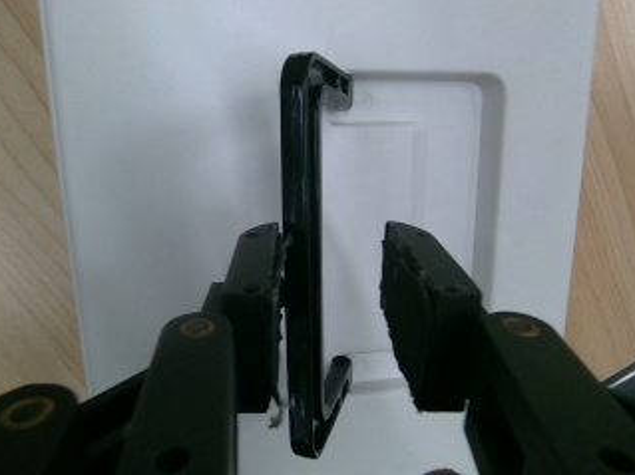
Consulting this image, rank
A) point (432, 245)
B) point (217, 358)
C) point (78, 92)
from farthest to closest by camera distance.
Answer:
1. point (78, 92)
2. point (432, 245)
3. point (217, 358)

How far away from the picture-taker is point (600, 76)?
0.590 feet

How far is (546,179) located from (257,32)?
11.0 centimetres

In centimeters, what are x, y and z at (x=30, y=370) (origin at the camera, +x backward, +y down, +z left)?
(-16.1, 5.1, 11.1)

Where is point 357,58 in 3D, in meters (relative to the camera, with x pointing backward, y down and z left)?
(-0.135, -0.056, -0.012)

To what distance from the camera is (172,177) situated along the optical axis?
0.436ft

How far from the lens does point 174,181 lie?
13.3 cm

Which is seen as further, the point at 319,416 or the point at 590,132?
the point at 590,132

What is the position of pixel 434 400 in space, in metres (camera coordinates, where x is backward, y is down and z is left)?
(-0.081, 0.030, -0.022)

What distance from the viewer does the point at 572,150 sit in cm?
15.5

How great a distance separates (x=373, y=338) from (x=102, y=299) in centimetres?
9.5

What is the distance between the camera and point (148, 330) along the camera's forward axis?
0.446ft

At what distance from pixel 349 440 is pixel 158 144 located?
12.4cm

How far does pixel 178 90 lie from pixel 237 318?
84 millimetres

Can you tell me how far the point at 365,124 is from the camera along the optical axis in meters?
0.144

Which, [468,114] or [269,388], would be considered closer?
[269,388]

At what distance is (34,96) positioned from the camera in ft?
0.470

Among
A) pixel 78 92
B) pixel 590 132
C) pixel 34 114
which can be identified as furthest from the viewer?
pixel 590 132

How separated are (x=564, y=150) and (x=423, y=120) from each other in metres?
0.052

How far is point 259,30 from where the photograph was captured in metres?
0.129

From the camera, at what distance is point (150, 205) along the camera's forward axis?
13.4 cm

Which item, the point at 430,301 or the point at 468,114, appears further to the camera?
the point at 468,114

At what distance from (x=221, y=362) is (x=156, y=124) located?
3.62 inches
